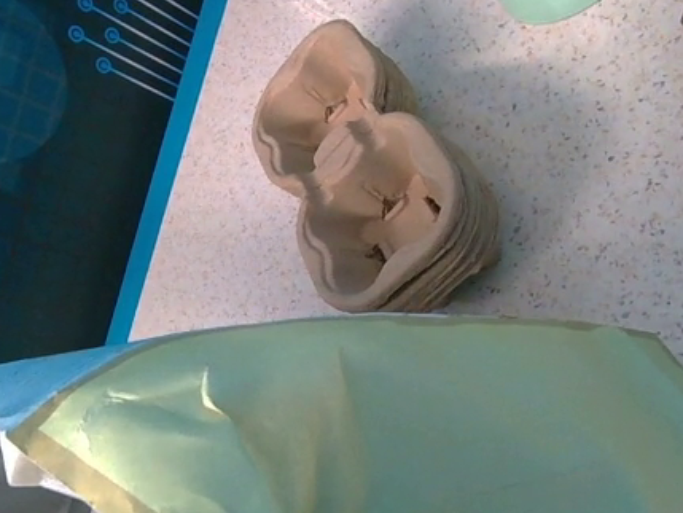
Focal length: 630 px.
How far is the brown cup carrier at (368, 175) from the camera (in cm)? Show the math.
Actual span ≈ 10.2 cm
Edges: (298, 230), (430, 128)
Span in the image = √((430 − 298)² + (230 − 128)²) = 167 px
Distance = focal length × actual span / span in the image = 630 × 10.2 / 167 = 38.5 cm
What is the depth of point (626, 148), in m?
0.337
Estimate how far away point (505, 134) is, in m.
0.397
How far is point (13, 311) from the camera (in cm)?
71.8
